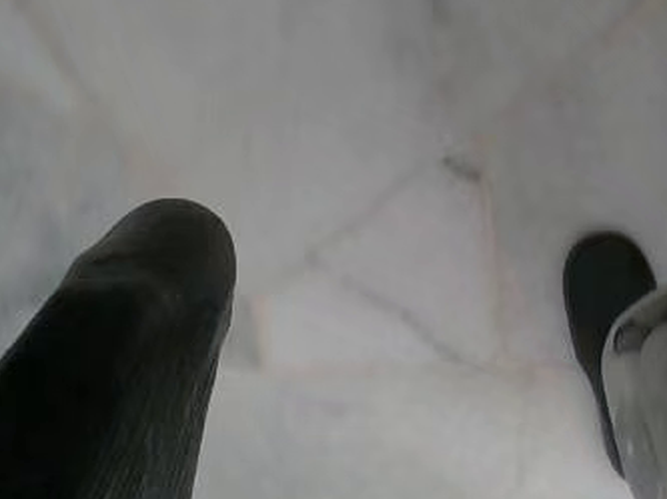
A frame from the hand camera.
- the surface at [159, 367] observed depth (cm): 7.8
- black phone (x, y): black phone not visible
- pale floor pixel: [395, 19]
